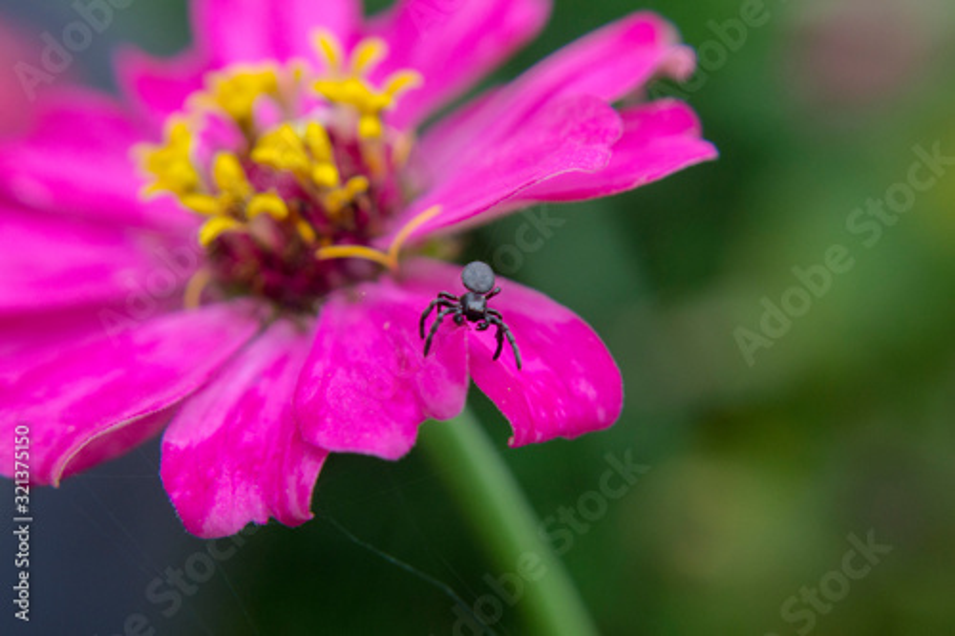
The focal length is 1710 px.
Prompt: How wide should I open the fingers to get around the flower center located at (287,174)? Report lengths in meters. Return JSON.
Response: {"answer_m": 0.020}

Prompt: How far away from the viewer does the pink petal located at (564,79) sit? Report lengths in meters. Return JSON.
Response: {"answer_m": 0.126}

